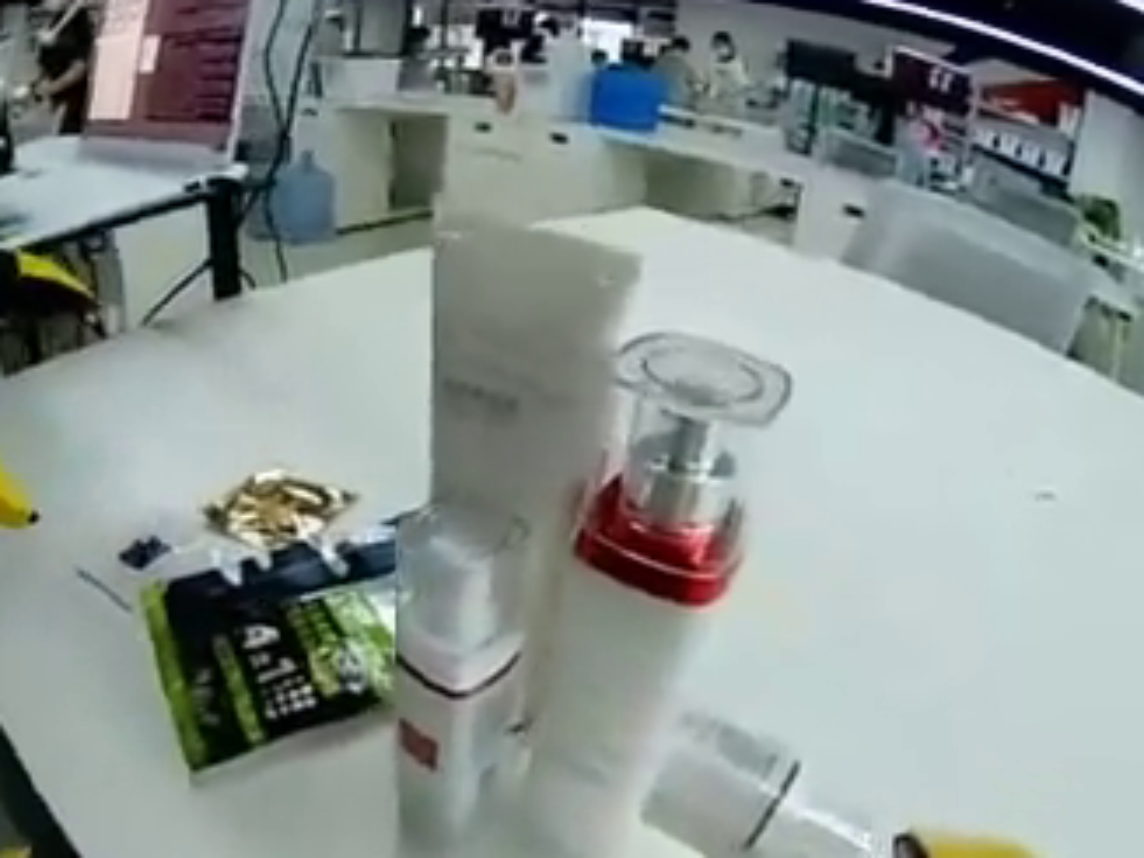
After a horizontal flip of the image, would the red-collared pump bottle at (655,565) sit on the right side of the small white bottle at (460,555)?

no

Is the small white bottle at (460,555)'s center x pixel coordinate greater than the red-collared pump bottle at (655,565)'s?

no

